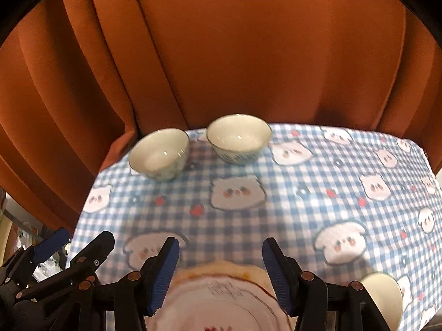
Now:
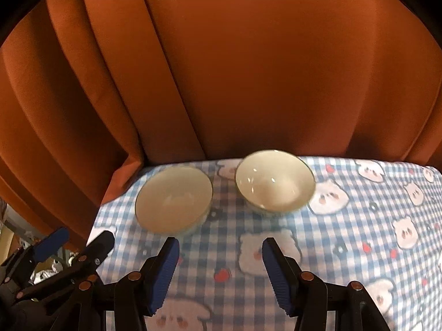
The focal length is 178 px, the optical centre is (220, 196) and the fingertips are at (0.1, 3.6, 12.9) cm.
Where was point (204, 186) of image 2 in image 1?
[182, 141]
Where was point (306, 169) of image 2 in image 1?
[266, 126]
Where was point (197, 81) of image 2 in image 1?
[179, 65]
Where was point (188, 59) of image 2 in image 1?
[172, 50]
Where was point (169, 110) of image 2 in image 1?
[158, 88]
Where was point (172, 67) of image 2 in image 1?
[160, 56]
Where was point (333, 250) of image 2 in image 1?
[296, 192]
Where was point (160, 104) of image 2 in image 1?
[151, 84]
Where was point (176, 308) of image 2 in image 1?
[156, 240]
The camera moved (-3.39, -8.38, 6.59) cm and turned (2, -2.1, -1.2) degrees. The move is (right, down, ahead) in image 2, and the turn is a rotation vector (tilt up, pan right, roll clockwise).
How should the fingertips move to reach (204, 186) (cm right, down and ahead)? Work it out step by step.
Same point in image 1: (182, 141)
Lens distortion: too large to triangulate
Depth by eye ≈ 27.1 cm
Right of the camera = (x − centre x) × depth ÷ focal length = (204 − 220) × 27.1 ÷ 178 = -2.4 cm
Down from the camera = (y − centre y) × depth ÷ focal length = (186 − 196) × 27.1 ÷ 178 = -1.5 cm
From the fingertips = (right, down, depth) − fingertips = (-2.4, -1.5, 27.1) − (0.1, 3.6, 12.9) = (-2.5, -5.1, 14.2) cm
Would the fingertips close on that exact spot? no
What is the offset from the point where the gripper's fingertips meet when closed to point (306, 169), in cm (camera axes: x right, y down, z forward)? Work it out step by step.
Same point in image 1: (266, 126)
Lens distortion: too large to triangulate
Depth by eye ≈ 26.1 cm
Right of the camera ≈ 13.9 cm
Down from the camera ≈ -4.4 cm
From the fingertips = (right, down, depth) − fingertips = (13.9, -4.4, 26.1) − (0.1, 3.6, 12.9) = (13.8, -8.0, 13.2) cm
Would the fingertips close on that exact spot? no
